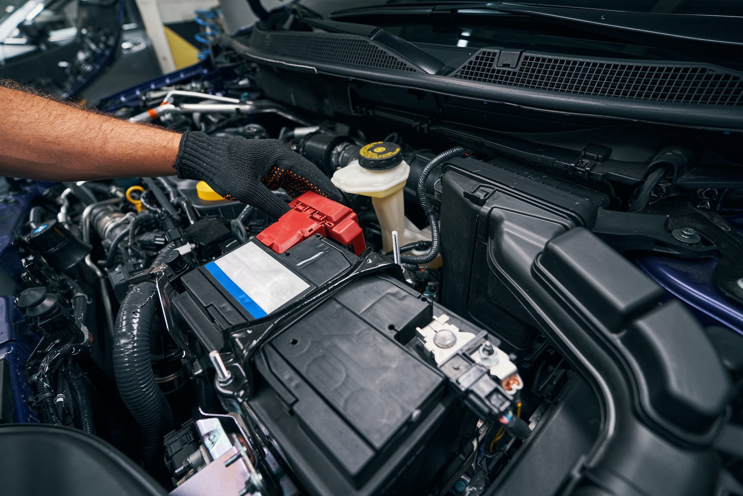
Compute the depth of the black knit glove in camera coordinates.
About 50.7 cm.
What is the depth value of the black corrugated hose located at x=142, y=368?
About 38.2 cm.
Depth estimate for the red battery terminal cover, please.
About 42.1 cm.
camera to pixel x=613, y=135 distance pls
About 37.3 cm.
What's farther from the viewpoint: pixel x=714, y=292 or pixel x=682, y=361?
Pixel x=714, y=292.
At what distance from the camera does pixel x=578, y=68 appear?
About 36.7 cm.
